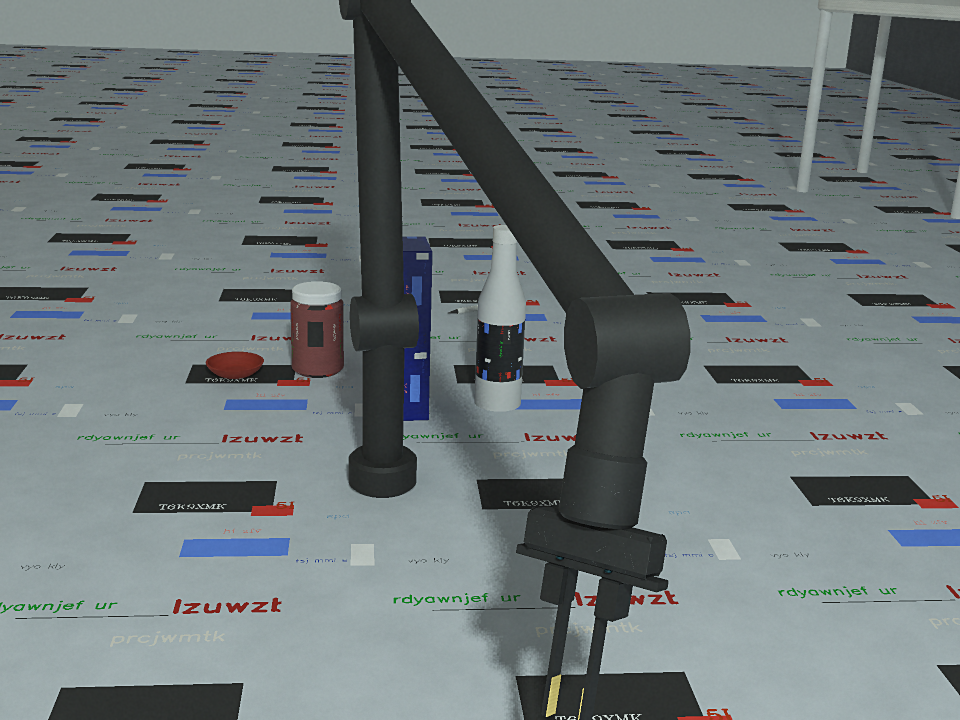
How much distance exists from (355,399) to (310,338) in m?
0.109

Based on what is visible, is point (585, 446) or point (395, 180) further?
point (395, 180)

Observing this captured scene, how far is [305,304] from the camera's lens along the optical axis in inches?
58.74

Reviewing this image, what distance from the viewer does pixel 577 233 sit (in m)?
0.762

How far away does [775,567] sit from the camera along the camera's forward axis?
3.619ft

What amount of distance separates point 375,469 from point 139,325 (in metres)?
0.666

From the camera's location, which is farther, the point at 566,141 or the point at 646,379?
the point at 566,141

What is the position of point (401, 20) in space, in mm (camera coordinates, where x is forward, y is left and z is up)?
(1014, 70, 303)

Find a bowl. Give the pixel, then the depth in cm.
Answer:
[234,364], 155.0 cm

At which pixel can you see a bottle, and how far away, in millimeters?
[500, 329], 1404 millimeters

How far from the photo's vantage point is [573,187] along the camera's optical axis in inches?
109.41

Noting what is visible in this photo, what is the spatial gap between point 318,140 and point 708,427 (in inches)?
83.67

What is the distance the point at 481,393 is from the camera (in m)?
1.443

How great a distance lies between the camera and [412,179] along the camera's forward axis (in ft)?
9.182

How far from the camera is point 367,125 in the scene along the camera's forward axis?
1118 millimetres

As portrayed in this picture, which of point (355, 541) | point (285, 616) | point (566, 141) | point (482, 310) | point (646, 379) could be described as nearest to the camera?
point (646, 379)

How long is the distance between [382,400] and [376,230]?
17.8 cm

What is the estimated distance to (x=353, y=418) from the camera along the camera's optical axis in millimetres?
1405

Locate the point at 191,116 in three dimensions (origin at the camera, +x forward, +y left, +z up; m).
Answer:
(3.605, 0.914, 0.771)
